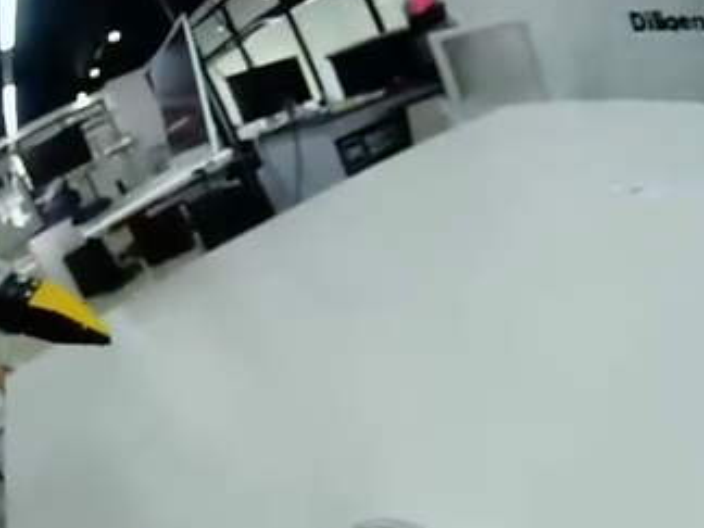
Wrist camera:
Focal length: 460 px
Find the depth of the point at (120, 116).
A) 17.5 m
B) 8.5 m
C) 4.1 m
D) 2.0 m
C

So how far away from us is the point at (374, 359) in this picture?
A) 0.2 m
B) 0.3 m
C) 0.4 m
B

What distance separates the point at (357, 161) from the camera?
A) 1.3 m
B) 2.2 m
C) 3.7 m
B

